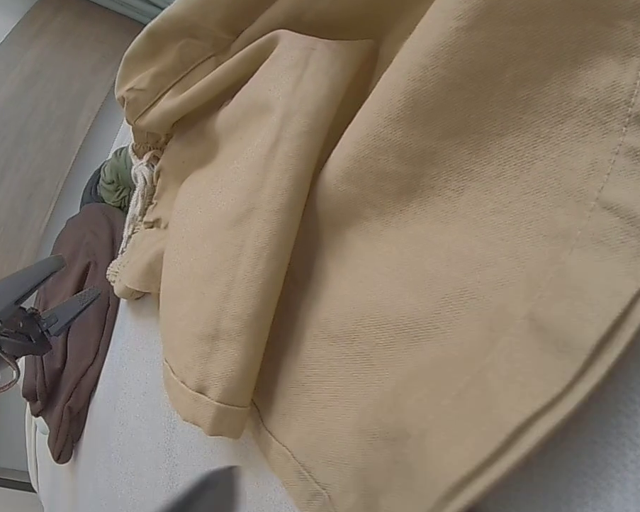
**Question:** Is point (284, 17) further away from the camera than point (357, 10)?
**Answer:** Yes

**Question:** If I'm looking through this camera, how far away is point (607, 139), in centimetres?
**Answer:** 7.4 centimeters

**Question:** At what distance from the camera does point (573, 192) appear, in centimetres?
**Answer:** 7.9 centimeters

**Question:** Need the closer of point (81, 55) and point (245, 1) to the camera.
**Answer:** Point (245, 1)

